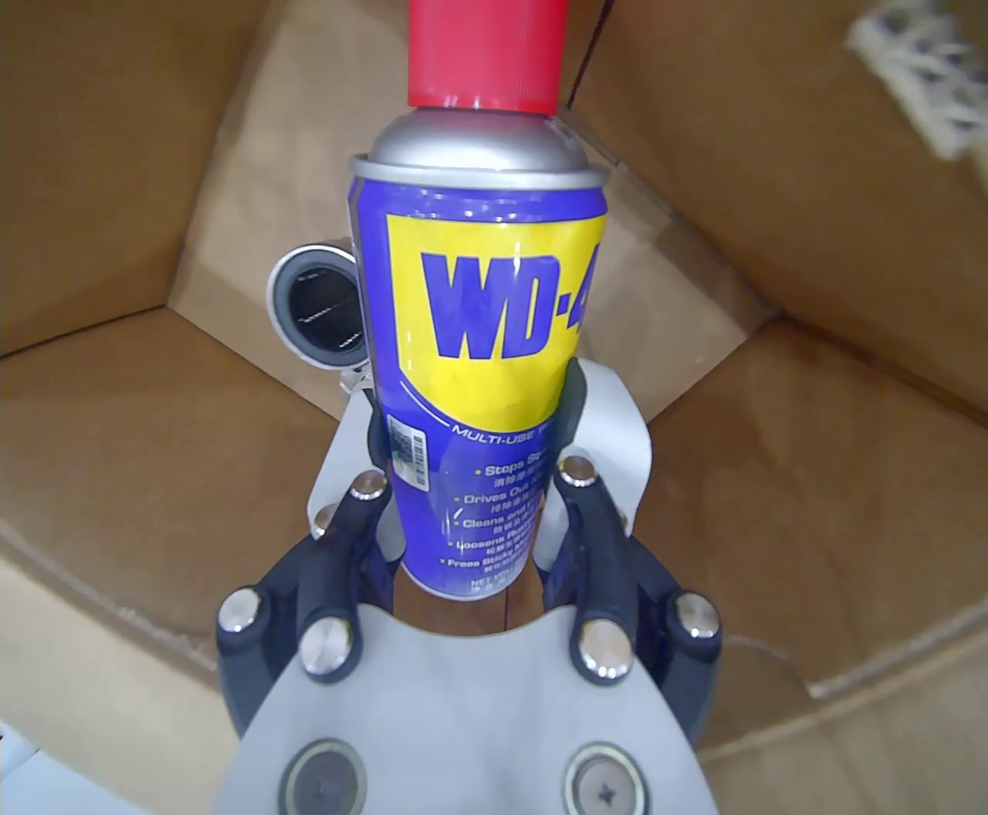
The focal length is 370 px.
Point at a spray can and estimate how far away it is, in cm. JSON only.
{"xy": [478, 204], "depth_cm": 6.8}
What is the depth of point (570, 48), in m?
0.104
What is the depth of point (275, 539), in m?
0.174
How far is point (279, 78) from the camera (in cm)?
16.8
